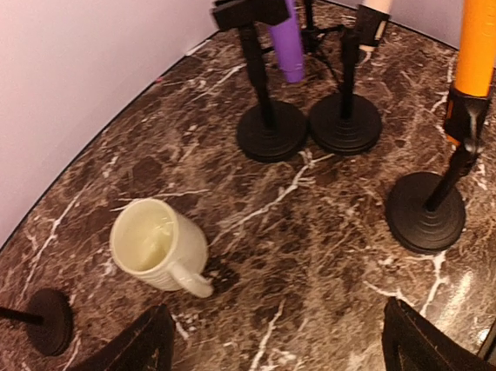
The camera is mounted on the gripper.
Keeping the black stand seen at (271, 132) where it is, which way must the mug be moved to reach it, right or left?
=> Right.
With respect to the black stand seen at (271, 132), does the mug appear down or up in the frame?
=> Down.
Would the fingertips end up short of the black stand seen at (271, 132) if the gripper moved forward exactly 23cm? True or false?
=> True.
